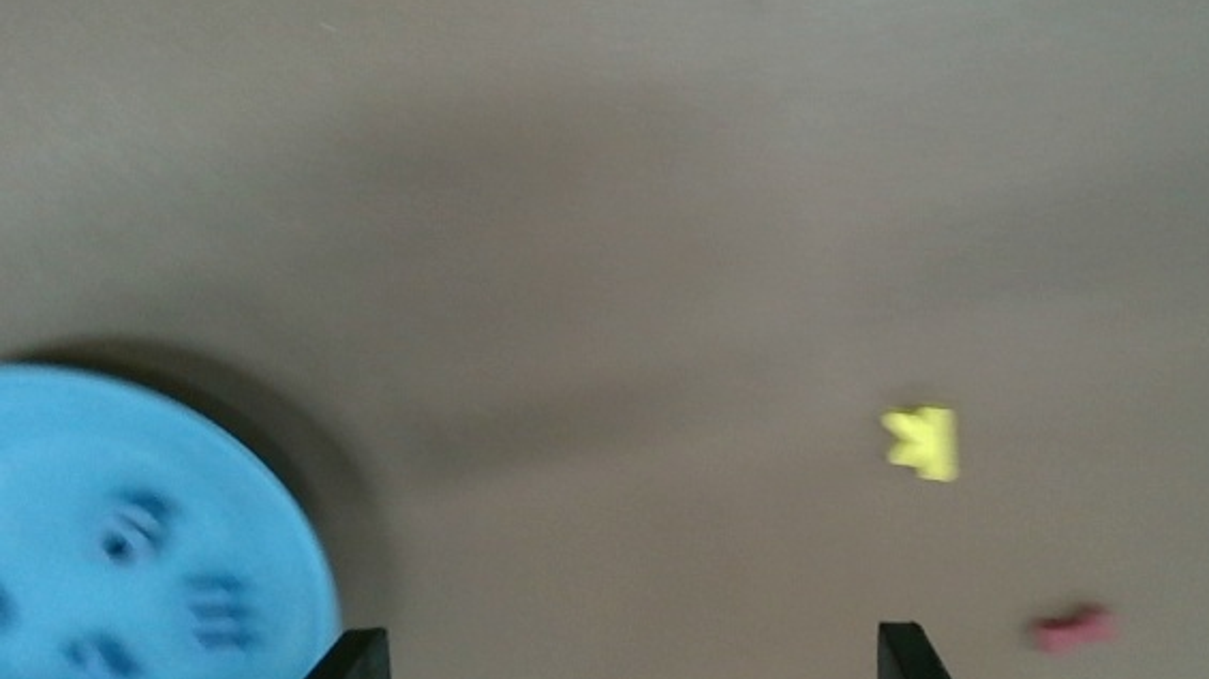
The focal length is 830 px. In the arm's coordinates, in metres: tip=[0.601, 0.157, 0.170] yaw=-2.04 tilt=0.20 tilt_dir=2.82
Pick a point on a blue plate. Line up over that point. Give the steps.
Blue plate: pixel (129, 463)
Where the gripper would land: (643, 353)
Error right in the picture ≈ -0.203 m
Error up in the picture ≈ -0.039 m
Picture right, in the arm's axes = (cos(yaw), sin(yaw)) = (cos(-2.04), sin(-2.04)) = (-0.452, -0.892)
Picture up, in the arm's axes = (-sin(yaw), cos(yaw)) = (0.892, -0.452)
Move = error right * picture right + error up * picture up = -0.203 * (-0.452, -0.892) + (-0.039) * (0.892, -0.452) = (0.057, 0.199) m
Goal = tip + move = (0.601, 0.157) + (0.057, 0.199) = (0.658, 0.356) m
Distance to move = sqrt(0.057^2 + 0.199^2) = 0.207 m
Lined up already (within 0.02 m)? 0.207 >= 0.02, so no
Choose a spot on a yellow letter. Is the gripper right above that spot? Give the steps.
Yellow letter: pixel (925, 440)
Where the gripper would land: (643, 353)
Error right in the picture ≈ 0.115 m
Error up in the picture ≈ -0.039 m
Picture right, in the arm's axes = (cos(yaw), sin(yaw)) = (cos(-2.04), sin(-2.04)) = (-0.452, -0.892)
Picture up, in the arm's axes = (-sin(yaw), cos(yaw)) = (0.892, -0.452)
Move = error right * picture right + error up * picture up = 0.115 * (-0.452, -0.892) + (-0.039) * (0.892, -0.452) = (-0.087, -0.085) m
Goal = tip + move = (0.601, 0.157) + (-0.087, -0.085) = (0.514, 0.072) m
Distance to move = sqrt((-0.087)^2 + (-0.085)^2) = 0.122 m
Lined up (within 0.02 m)? 0.122 >= 0.02, so no
